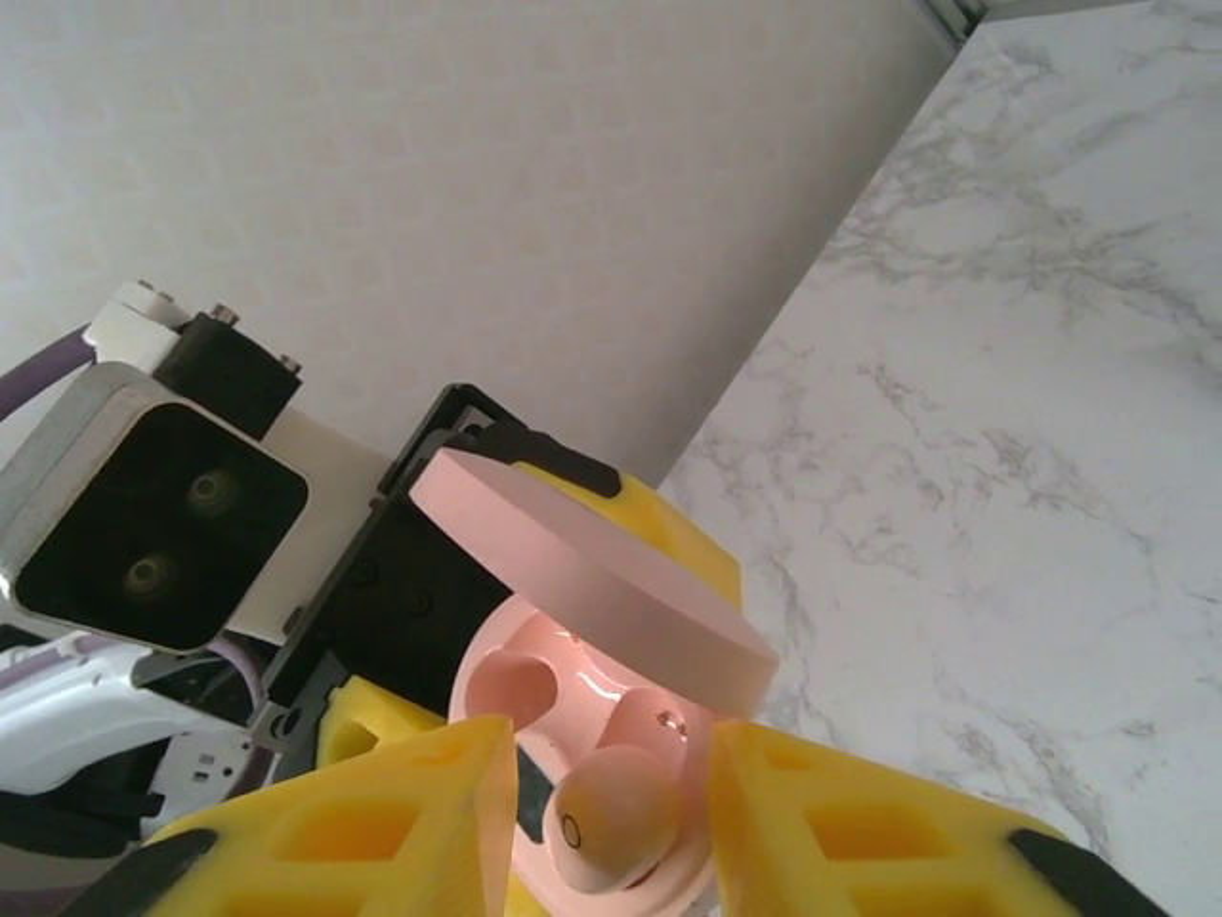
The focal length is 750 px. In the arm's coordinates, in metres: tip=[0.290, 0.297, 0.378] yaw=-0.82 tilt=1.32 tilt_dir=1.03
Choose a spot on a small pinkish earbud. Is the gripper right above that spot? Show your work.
Small pinkish earbud: at (613, 816)
Going straight down, the gripper lands at: (633, 746)
Error right in the image ≈ -0.003 m
Error up in the image ≈ -0.007 m
Image right, in the arm's axes = (cos(yaw), sin(yaw)) = (cos(-0.82), sin(-0.82)) = (0.682, -0.731)
Image up, in the arm's axes = (-sin(yaw), cos(yaw)) = (0.731, 0.682)
Move = error right × image right + error up × image up = -0.003 × (0.682, -0.731) + (-0.007) × (0.731, 0.682) = (-0.007, -0.003) m
New position = tip + move = (0.290, 0.297) + (-0.007, -0.003) = (0.283, 0.294) m
Length of the move = √((-0.007)² + (-0.003)²) = 0.008 m
Lined up (within 0.02 m)? 0.008 < 0.02, so yes
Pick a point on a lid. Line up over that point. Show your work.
Lid: at (634, 602)
Going straight down, the gripper lands at: (633, 746)
Error right in the image ≈ 0.012 m
Error up in the image ≈ 0.012 m
Image right, in the arm's axes = (cos(yaw), sin(yaw)) = (cos(-0.82), sin(-0.82)) = (0.682, -0.731)
Image up, in the arm's axes = (-sin(yaw), cos(yaw)) = (0.731, 0.682)
Move = error right × image right + error up × image up = 0.012 × (0.682, -0.731) + 0.012 × (0.731, 0.682) = (0.017, -0.001) m
New position = tip + move = (0.290, 0.297) + (0.017, -0.001) = (0.307, 0.296) m
Length of the move = √(0.017² + (-0.001)²) = 0.017 m
Lined up before moving (within 0.02 m)? 0.017 < 0.02, so yes
